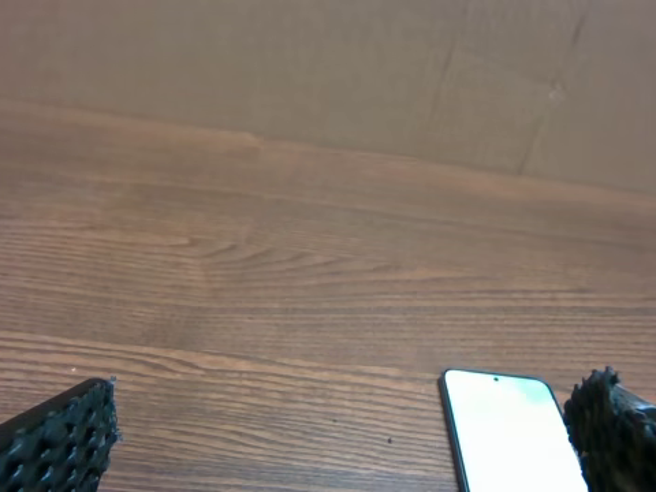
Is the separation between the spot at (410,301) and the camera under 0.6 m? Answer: Yes.
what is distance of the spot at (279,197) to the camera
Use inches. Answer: Approximately 18.1 in.
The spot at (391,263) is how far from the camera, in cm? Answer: Around 39.5 cm.
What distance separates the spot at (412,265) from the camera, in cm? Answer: Roughly 39.8 cm from the viewpoint.
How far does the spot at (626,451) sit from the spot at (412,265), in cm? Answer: My estimate is 33.0 cm.
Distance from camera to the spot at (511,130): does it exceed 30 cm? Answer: Yes.
